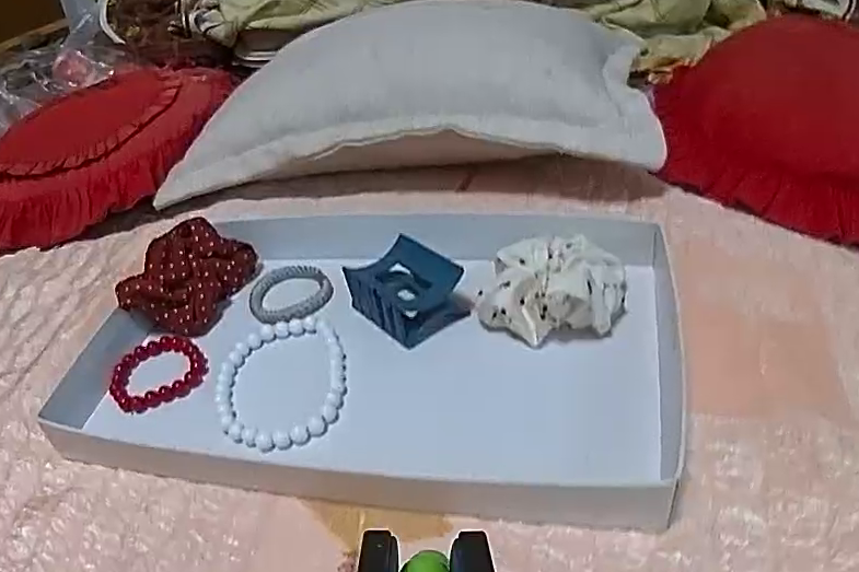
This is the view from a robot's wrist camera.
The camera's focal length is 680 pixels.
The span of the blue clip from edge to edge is 6.2 cm.
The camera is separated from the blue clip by 41.0 cm.
